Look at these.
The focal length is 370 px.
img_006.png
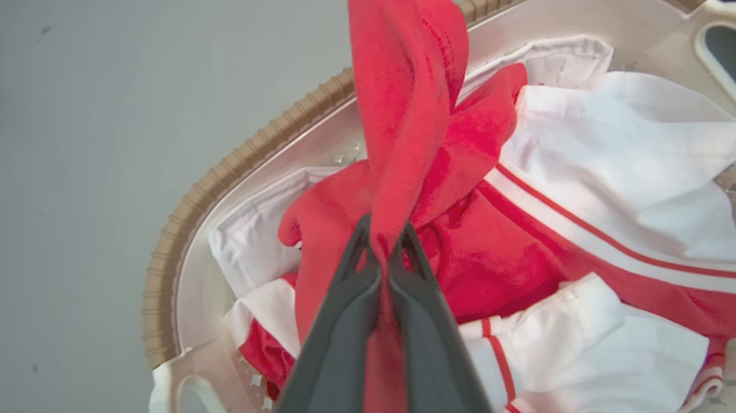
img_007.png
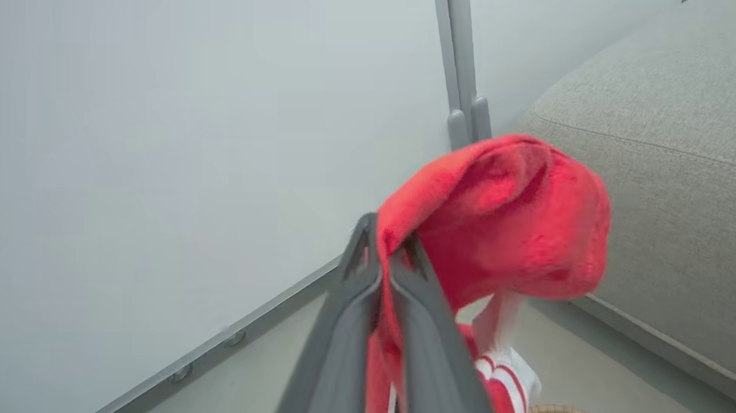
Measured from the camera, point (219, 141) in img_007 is 514 millimeters away.
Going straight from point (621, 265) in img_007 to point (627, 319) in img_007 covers 90 millimeters.
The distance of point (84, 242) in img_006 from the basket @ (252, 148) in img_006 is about 251 millimeters.
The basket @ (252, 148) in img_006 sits 174 millimeters from the camera.
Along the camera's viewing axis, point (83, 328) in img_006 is 304 millimeters out.
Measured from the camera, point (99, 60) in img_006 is 349 millimeters away.
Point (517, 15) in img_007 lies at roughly 727 millimeters from the camera.
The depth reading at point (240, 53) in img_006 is 342 millimeters.
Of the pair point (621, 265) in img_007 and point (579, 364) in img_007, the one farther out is point (579, 364) in img_007.
